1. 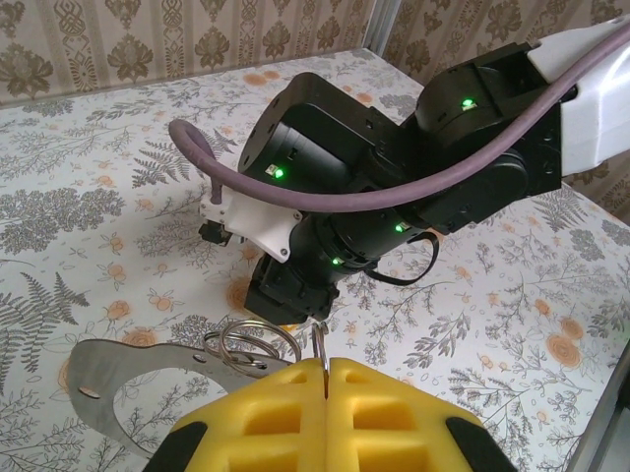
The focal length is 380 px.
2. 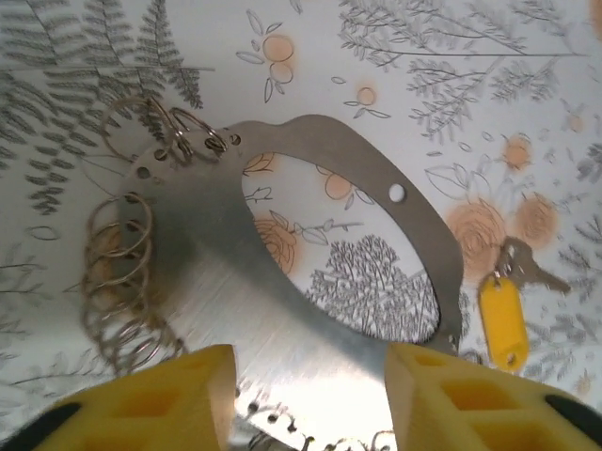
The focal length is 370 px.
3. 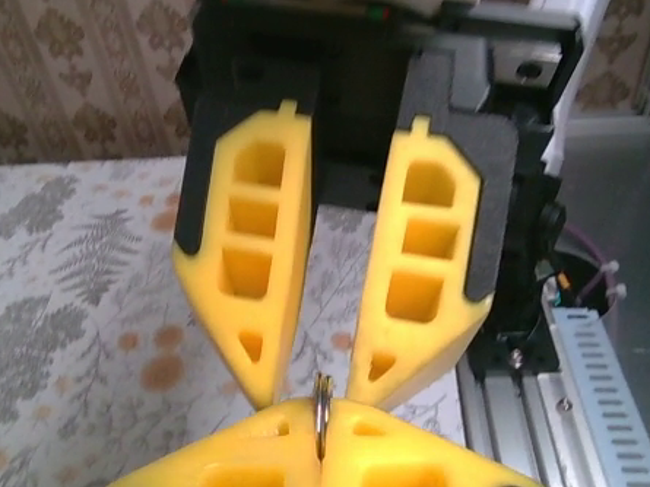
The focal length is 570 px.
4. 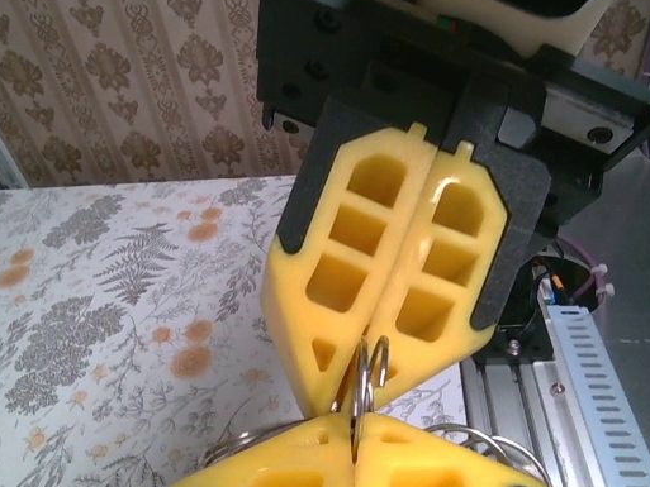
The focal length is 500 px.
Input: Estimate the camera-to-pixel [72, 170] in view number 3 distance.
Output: 76.7 centimetres.
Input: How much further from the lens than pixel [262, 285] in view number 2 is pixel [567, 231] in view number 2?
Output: 5.5 centimetres.
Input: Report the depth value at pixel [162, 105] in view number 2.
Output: 13.5 centimetres.
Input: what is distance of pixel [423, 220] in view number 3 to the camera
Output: 11.8 centimetres.
